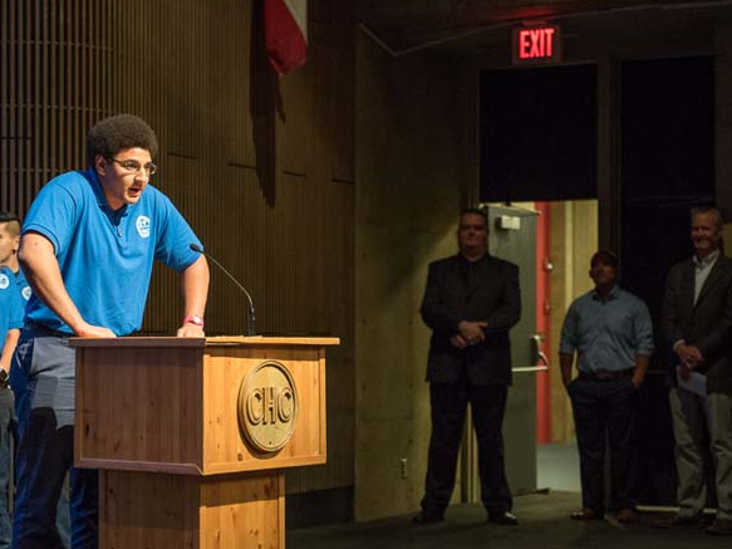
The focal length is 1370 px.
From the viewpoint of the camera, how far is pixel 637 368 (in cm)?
783

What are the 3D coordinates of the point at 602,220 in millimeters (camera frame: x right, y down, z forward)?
(1463, -335, 8512)

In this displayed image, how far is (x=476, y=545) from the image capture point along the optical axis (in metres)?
6.84

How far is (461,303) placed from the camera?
7.77 metres

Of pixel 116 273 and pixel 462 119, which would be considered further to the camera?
pixel 462 119

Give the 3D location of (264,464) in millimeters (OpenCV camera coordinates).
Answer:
(-268, 500, 3626)

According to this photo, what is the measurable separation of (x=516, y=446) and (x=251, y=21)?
3432 millimetres

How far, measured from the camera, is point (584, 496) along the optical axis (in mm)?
7919

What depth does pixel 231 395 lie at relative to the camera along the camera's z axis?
138 inches

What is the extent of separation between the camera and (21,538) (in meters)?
3.73

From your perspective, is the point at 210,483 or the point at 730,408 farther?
the point at 730,408

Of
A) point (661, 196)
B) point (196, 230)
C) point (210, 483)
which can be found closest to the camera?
point (210, 483)

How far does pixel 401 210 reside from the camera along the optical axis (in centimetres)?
840

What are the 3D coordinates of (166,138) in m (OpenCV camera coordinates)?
(-0.96, -0.65, 6.62)

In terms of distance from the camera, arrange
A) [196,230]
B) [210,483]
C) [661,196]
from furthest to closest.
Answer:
[661,196] > [196,230] > [210,483]

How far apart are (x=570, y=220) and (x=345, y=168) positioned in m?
6.24

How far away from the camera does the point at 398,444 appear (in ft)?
27.4

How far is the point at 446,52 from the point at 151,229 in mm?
5062

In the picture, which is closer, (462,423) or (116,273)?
(116,273)

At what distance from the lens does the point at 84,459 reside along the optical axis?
3678 mm

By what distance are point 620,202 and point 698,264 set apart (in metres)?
1.05

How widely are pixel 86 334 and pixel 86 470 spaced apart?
1.40ft

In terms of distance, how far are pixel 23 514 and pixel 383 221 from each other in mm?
4683
